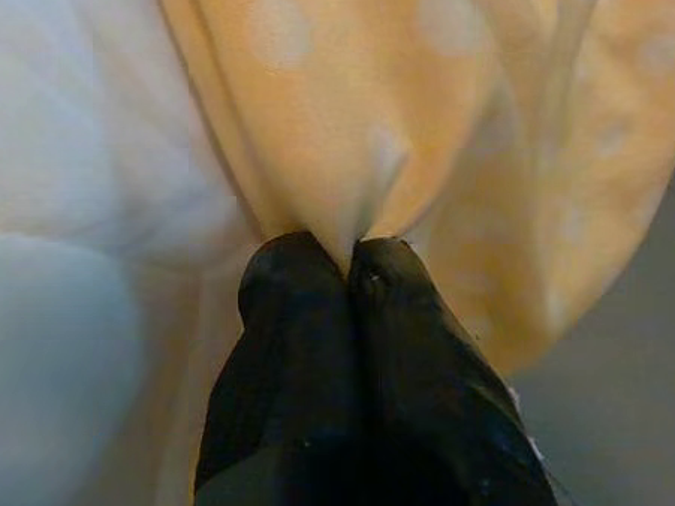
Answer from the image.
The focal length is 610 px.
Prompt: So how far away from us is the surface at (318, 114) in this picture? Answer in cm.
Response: Approximately 8.2 cm.

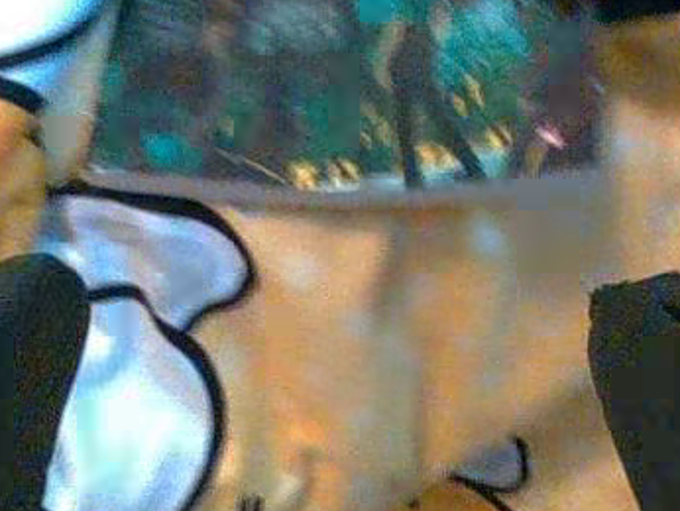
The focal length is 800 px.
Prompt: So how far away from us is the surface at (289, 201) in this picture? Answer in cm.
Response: Approximately 23.2 cm.

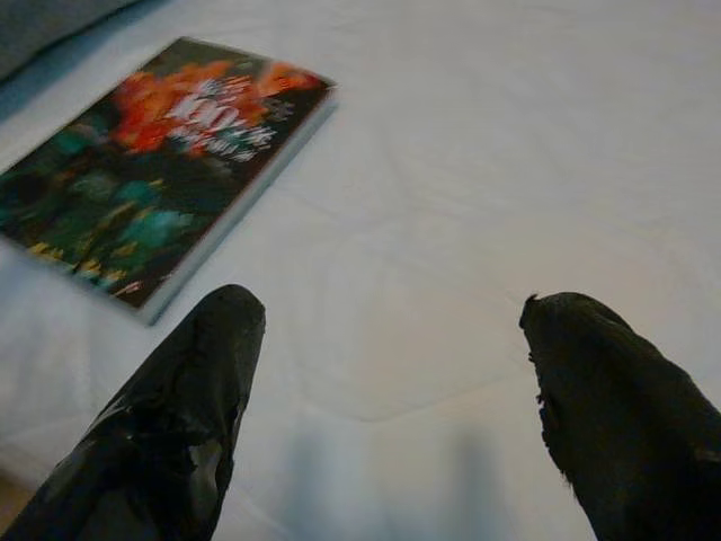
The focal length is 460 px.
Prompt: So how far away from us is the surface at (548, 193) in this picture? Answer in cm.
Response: Approximately 28.4 cm.

